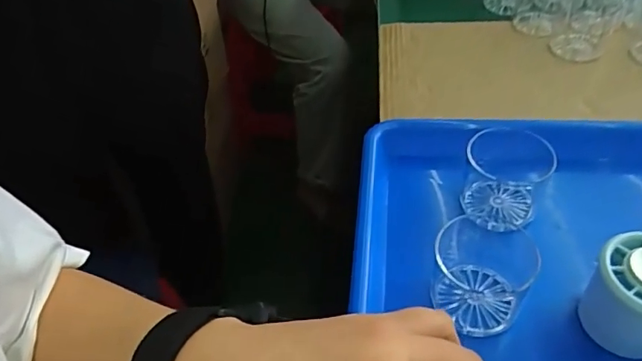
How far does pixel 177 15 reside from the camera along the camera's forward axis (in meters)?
0.47

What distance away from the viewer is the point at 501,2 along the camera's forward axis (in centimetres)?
62.1

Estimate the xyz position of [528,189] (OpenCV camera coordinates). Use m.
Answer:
(0.160, 0.007, 0.379)

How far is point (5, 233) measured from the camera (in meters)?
0.26

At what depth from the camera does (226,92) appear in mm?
1088

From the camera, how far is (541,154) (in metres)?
0.40

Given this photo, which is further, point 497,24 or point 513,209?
point 497,24

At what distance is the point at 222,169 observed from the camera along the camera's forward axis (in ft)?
3.90

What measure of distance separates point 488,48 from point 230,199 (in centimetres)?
85.3

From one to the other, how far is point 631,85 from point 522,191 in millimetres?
218

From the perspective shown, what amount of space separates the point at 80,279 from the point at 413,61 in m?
0.38

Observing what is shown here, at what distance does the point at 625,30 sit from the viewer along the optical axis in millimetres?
540

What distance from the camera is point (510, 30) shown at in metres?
0.56

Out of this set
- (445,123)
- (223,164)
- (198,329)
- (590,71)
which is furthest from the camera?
(223,164)

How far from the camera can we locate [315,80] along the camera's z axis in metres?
1.08

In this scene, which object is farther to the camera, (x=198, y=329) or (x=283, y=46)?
(x=283, y=46)

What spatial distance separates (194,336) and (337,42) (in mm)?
906

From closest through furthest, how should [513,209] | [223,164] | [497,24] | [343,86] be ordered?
[513,209]
[497,24]
[343,86]
[223,164]

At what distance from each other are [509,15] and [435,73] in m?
0.16

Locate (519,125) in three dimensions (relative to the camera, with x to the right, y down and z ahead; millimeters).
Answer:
(161, -44, 399)

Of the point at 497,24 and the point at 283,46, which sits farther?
the point at 283,46

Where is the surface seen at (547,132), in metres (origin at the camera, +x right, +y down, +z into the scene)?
(0.184, -0.039, 0.400)

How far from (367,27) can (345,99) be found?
16.2 centimetres
